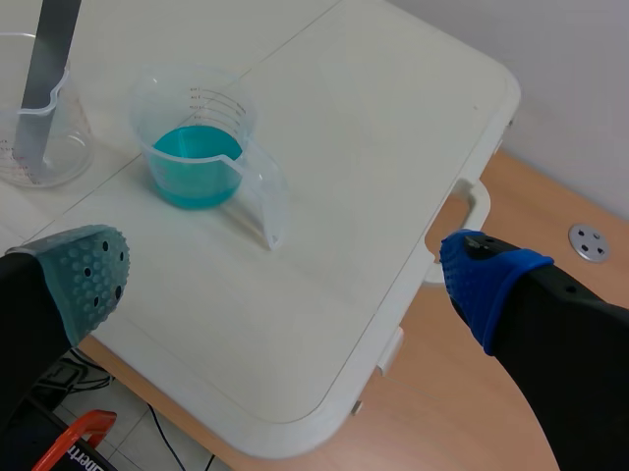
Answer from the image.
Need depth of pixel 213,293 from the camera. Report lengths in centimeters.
30.4 centimeters
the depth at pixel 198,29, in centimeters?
42.4 centimeters
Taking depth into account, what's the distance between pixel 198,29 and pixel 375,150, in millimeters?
241 millimeters
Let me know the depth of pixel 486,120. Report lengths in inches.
17.9 inches
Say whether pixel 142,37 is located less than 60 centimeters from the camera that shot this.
yes
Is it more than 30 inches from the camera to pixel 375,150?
no
